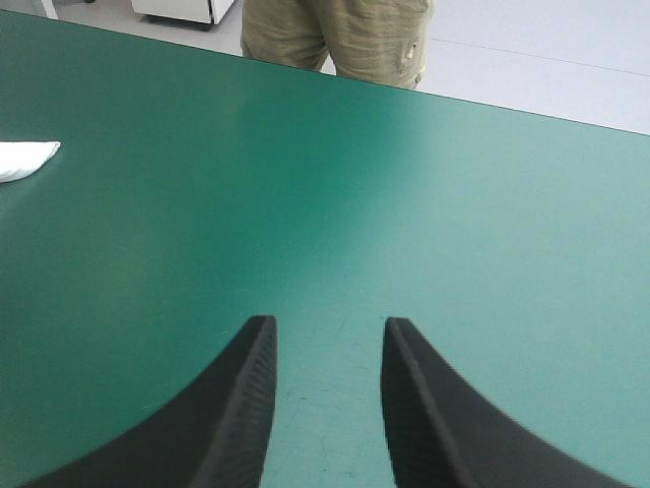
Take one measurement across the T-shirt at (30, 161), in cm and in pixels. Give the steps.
Physical size ≈ 4.3 cm
Opposite edges: (30, 141), (30, 175)
Size in the image = 175 - 141 = 34 px
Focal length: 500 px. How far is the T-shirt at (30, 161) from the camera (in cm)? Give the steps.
Distance from the camera = focal length × physical size / size in the image = 500 × 4.3 / 34 = 63.2 cm
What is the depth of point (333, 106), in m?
0.708
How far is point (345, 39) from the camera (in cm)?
94.3
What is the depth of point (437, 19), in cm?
233.7
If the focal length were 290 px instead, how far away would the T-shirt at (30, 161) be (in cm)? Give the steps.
Distance from the camera = focal length × physical size / size in the image = 290 × 4.3 / 34 = 36.7 cm
